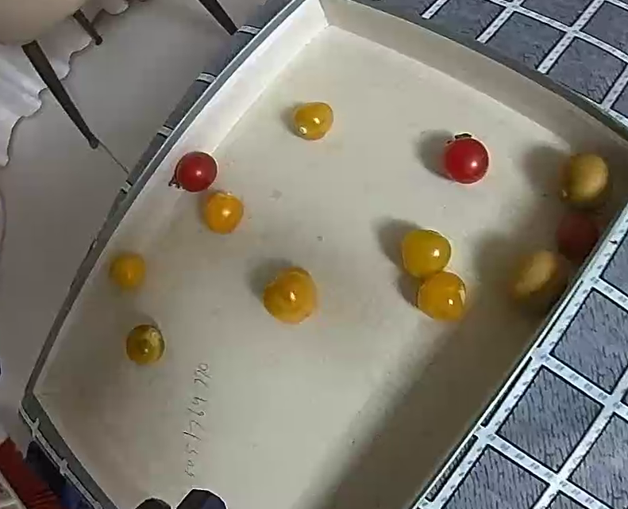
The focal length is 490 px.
Query: Please report the distance between the lens and the surface at 502,246.
[a] 20.8cm
[b] 14.5cm
Result: a
Query: Measure how far the surface at 317,429 and the surface at 443,342 are from each other.
[a] 25.3cm
[b] 3.7cm
[c] 13.3cm
[d] 7.0cm
Result: d
Query: Which sits closer to the camera, the surface at 498,449 or the surface at 352,253, in this frame?
[a] the surface at 498,449
[b] the surface at 352,253
Result: a
Query: How far is the surface at 443,342 from where the picture was taken?
[a] 20.5cm
[b] 10.3cm
Result: a
Query: How far is the surface at 317,429 from me, looking through this camera?
[a] 21.4cm
[b] 44.0cm
Result: a
Query: Tell me the distance between the camera and the surface at 267,468.
[a] 21.7cm
[b] 8.6cm
[c] 13.7cm
Result: a
